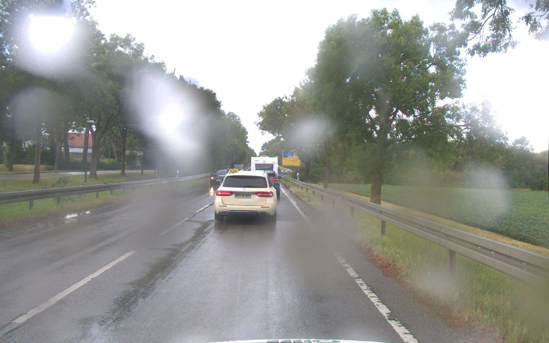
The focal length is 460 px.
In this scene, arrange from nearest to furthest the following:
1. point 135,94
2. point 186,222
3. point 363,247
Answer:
point 363,247
point 186,222
point 135,94

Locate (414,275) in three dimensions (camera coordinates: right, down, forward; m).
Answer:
(1.94, 1.46, 6.61)

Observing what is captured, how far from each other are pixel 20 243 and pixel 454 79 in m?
17.7

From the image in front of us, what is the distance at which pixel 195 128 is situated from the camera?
51625 millimetres

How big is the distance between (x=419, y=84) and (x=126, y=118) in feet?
114

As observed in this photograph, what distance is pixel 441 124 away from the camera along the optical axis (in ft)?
61.7

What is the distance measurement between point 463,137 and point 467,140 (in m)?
0.74

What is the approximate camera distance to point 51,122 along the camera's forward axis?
28.9 metres

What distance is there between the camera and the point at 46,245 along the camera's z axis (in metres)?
8.98

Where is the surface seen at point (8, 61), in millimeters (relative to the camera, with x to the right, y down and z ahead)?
(-18351, -6972, 31327)

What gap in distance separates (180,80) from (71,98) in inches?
821

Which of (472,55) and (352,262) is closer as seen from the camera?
(352,262)

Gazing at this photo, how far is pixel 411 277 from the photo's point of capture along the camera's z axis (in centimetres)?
649

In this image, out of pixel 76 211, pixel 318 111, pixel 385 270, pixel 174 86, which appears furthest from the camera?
pixel 174 86

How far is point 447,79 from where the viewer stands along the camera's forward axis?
2008 centimetres

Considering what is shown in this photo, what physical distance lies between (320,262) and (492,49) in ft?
19.6

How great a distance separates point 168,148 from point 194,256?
146 feet

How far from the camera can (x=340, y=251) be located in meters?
8.88

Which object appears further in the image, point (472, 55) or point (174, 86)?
point (174, 86)

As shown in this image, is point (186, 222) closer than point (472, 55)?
No

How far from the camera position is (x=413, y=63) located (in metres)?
21.4

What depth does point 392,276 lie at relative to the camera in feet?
22.5

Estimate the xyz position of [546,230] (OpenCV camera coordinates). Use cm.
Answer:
(1280, 281, 2205)
